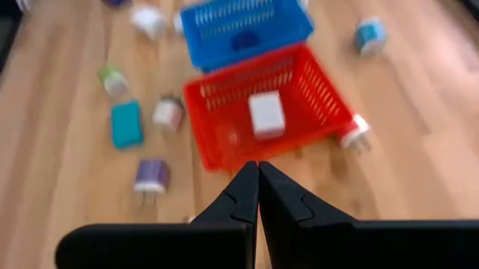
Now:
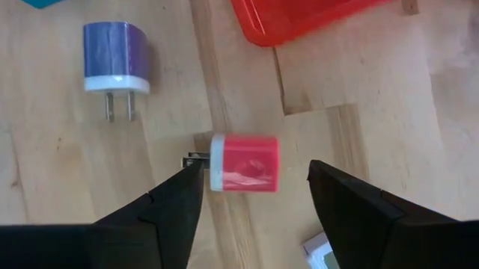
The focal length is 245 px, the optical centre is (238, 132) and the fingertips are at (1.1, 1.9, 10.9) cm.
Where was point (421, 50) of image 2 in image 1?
[306, 177]
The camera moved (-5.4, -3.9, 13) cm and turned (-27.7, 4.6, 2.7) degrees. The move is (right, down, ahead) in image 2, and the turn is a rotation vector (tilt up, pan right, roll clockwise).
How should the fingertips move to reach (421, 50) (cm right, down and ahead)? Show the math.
Same point in image 1: (306, 177)
Lens distortion: small
With the camera's turn undone = (306, 177) rotated by (27.7, -4.6, -2.7) degrees = (286, 53)
Parallax in x = 286 - 421 = -135 px
Pixels from centre = 286 - 238 = 48 px
Depth = (focal length * move right - pixels from centre * move ahead) / parallax = (245 * (-5.4) - 48 * 13) / (-135) = (-1323 - 624) / (-135) = -1947 / (-135) = 14.4 cm
Right of the camera: about 11.0 cm
Down from the camera: about -4.9 cm
Offset = (right, down, depth) - fingertips = (11.0, -4.9, 14.4) - (1.1, 1.9, 10.9) = (9.9, -6.8, 3.5) cm
Would the fingertips close on that exact spot? no
